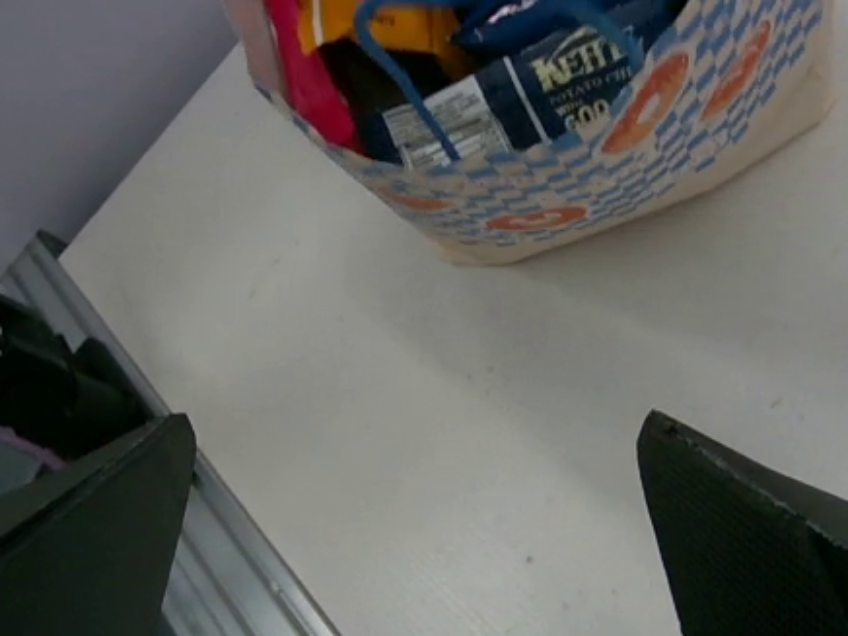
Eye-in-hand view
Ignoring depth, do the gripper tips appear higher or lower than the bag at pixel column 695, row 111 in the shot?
In the shot, the gripper tips appear lower than the bag at pixel column 695, row 111.
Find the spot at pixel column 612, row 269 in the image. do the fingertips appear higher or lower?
In the image, the fingertips appear lower than the spot at pixel column 612, row 269.
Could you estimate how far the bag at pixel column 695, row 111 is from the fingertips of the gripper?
My estimate: 27.7 cm.
